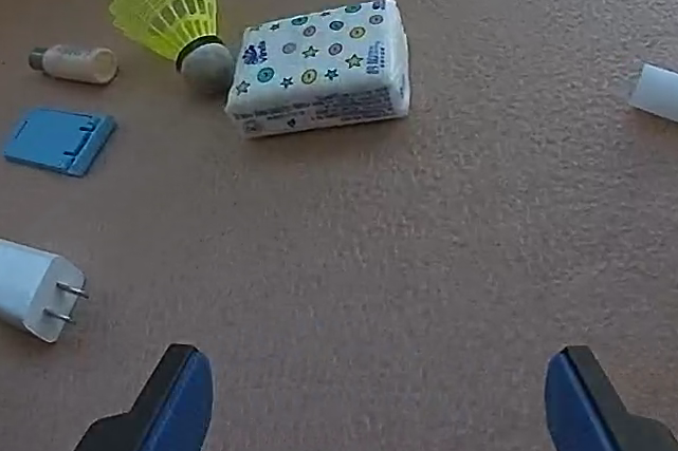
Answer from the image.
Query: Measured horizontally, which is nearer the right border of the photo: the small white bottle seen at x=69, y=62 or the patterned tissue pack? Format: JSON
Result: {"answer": "the patterned tissue pack"}
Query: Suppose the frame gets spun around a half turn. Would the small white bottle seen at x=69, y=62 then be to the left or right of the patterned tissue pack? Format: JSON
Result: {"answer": "right"}
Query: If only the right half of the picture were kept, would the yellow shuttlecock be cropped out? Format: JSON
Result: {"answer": "yes"}
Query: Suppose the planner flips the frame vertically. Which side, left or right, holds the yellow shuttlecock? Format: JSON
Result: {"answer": "left"}
